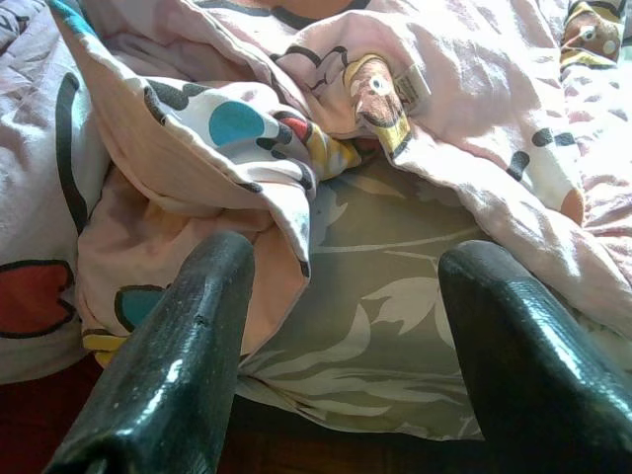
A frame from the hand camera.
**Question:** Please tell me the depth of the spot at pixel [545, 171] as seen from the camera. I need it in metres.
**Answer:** approx. 0.231 m

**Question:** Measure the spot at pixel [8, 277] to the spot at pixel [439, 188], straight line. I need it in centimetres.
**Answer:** approx. 27.3 cm

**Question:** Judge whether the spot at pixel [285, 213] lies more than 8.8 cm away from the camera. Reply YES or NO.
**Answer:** YES

